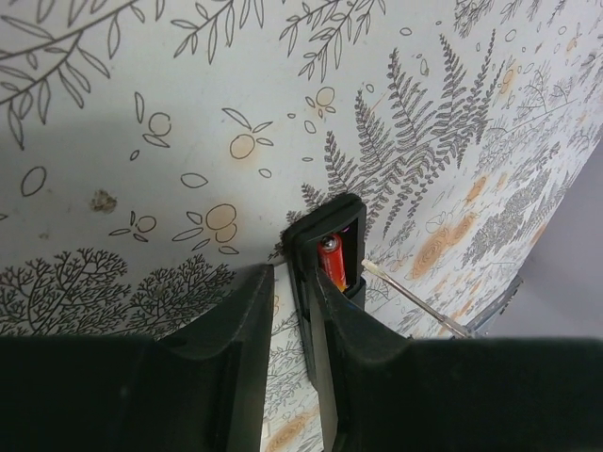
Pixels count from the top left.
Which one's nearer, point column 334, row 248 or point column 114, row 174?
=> point column 114, row 174
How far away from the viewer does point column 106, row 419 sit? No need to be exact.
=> 1 inch
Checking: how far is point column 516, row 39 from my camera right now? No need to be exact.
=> 7 inches
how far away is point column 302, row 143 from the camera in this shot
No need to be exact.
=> 5 inches
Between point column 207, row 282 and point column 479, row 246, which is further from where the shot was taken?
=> point column 479, row 246
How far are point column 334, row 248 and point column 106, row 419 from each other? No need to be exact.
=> 5 inches
